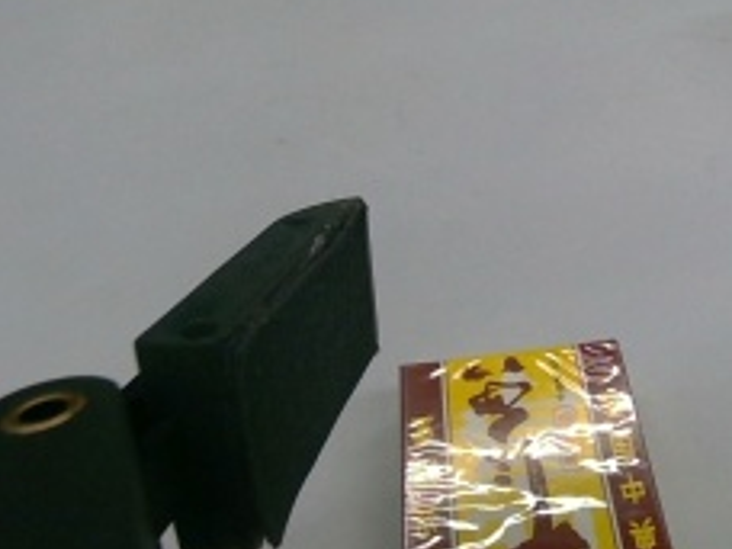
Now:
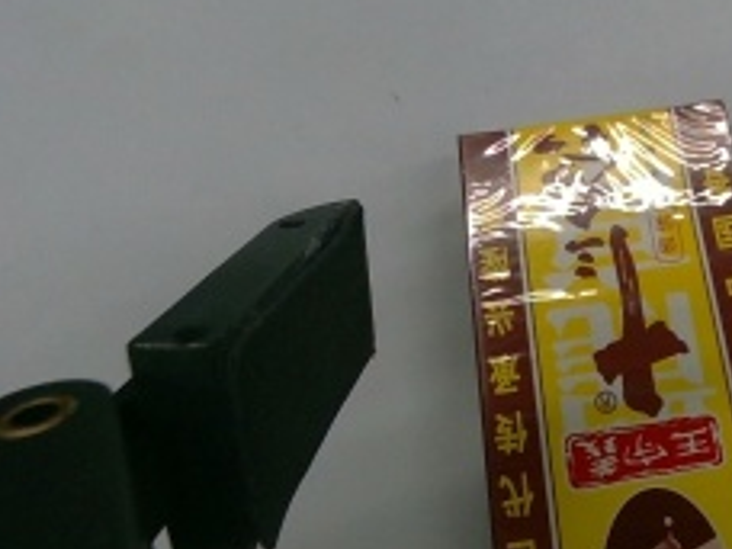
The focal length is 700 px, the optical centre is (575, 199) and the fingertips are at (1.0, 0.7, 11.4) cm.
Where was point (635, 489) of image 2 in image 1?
out of view
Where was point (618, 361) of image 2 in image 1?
out of view
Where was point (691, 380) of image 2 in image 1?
out of view
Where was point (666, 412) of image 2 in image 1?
out of view
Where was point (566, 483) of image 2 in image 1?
out of view
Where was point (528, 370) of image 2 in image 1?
out of view
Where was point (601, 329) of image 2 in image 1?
[515, 530]
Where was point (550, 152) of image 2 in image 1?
[476, 380]
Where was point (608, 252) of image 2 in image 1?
[522, 462]
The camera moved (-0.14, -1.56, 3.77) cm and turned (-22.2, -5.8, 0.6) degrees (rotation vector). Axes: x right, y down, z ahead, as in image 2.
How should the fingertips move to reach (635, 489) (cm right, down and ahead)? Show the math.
Match in image 1: out of view, so can't triangulate
Estimated depth ≈ 12.4 cm
Right of the camera = (x − centre x) × depth ÷ focal length = (635 − 575) × 12.4 ÷ 700 = 1.1 cm
Down from the camera = (y − centre y) × depth ÷ focal length = (489 − 199) × 12.4 ÷ 700 = 5.1 cm
Offset = (right, down, depth) − fingertips = (1.1, 5.1, 12.4) − (1.0, 0.7, 11.4) = (0.1, 4.4, 1.0) cm
Would closing now pinch that exact spot? no
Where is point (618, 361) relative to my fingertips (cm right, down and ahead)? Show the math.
Match in image 1: out of view, so can't triangulate
Estimated depth ≈ 13.3 cm
Right of the camera = (x − centre x) × depth ÷ focal length = (618 − 575) × 13.3 ÷ 700 = 0.8 cm
Down from the camera = (y − centre y) × depth ÷ focal length = (361 − 199) × 13.3 ÷ 700 = 3.1 cm
Offset = (right, down, depth) − fingertips = (0.8, 3.1, 13.3) − (1.0, 0.7, 11.4) = (-0.2, 2.4, 1.9) cm
Would closing now pinch that exact spot? no
